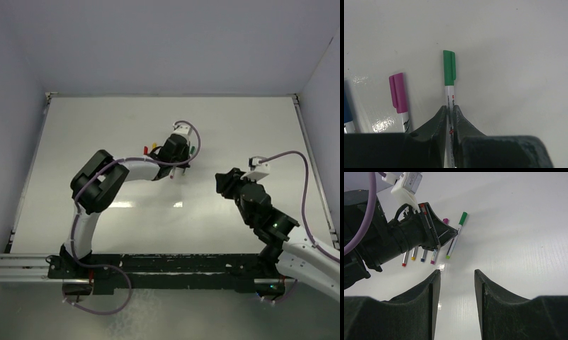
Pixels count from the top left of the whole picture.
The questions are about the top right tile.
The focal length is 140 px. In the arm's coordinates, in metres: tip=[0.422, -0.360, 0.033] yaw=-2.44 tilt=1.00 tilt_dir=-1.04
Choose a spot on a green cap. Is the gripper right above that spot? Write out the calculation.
Green cap: at (449, 68)
Going straight down, the gripper lands at: (449, 107)
Gap right in the picture ≈ -0.002 m
Gap up in the picture ≈ 0.045 m
Picture right, in the arm's axes = (cos(yaw), sin(yaw)) = (cos(-2.44), sin(-2.44)) = (-0.764, -0.645)
Picture up, in the arm's axes = (-sin(yaw), cos(yaw)) = (0.645, -0.764)
Move = gap right * picture right + gap up * picture up = -0.002 * (-0.764, -0.645) + 0.045 * (0.645, -0.764) = (0.031, -0.033) m
Goal = tip + move = (0.422, -0.360) + (0.031, -0.033) = (0.453, -0.393) m
Length of the move = sqrt(0.031^2 + (-0.033)^2) = 0.045 m
Lined up (within 0.02 m)? 0.045 >= 0.02, so no
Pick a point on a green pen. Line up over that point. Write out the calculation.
Green pen: at (449, 101)
Going straight down, the gripper lands at: (449, 107)
Gap right in the picture ≈ -0.001 m
Gap up in the picture ≈ 0.007 m
Picture right, in the arm's axes = (cos(yaw), sin(yaw)) = (cos(-2.44), sin(-2.44)) = (-0.764, -0.645)
Picture up, in the arm's axes = (-sin(yaw), cos(yaw)) = (0.645, -0.764)
Move = gap right * picture right + gap up * picture up = -0.001 * (-0.764, -0.645) + 0.007 * (0.645, -0.764) = (0.005, -0.005) m
Goal = tip + move = (0.422, -0.360) + (0.005, -0.005) = (0.427, -0.365) m
Length of the move = sqrt(0.005^2 + (-0.005)^2) = 0.007 m
Already lined up (within 0.02 m)? 0.007 < 0.02, so yes
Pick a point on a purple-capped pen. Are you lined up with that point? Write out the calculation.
Purple-capped pen: at (399, 95)
Going straight down, the gripper lands at: (449, 107)
Gap right in the picture ≈ -0.053 m
Gap up in the picture ≈ 0.012 m
Picture right, in the arm's axes = (cos(yaw), sin(yaw)) = (cos(-2.44), sin(-2.44)) = (-0.764, -0.645)
Picture up, in the arm's axes = (-sin(yaw), cos(yaw)) = (0.645, -0.764)
Move = gap right * picture right + gap up * picture up = -0.053 * (-0.764, -0.645) + 0.012 * (0.645, -0.764) = (0.048, 0.025) m
Goal = tip + move = (0.422, -0.360) + (0.048, 0.025) = (0.470, -0.335) m
Length of the move = sqrt(0.048^2 + 0.025^2) = 0.054 m
Lined up (within 0.02 m)? 0.054 >= 0.02, so no
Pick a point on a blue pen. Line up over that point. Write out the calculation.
Blue pen: at (347, 112)
Going straight down, the gripper lands at: (449, 107)
Gap right in the picture ≈ -0.098 m
Gap up in the picture ≈ -0.003 m
Picture right, in the arm's axes = (cos(yaw), sin(yaw)) = (cos(-2.44), sin(-2.44)) = (-0.764, -0.645)
Picture up, in the arm's axes = (-sin(yaw), cos(yaw)) = (0.645, -0.764)
Move = gap right * picture right + gap up * picture up = -0.098 * (-0.764, -0.645) + (-0.003) * (0.645, -0.764) = (0.073, 0.066) m
Goal = tip + move = (0.422, -0.360) + (0.073, 0.066) = (0.495, -0.294) m
Length of the move = sqrt(0.073^2 + 0.066^2) = 0.098 m
Already lined up (within 0.02 m)? 0.098 >= 0.02, so no
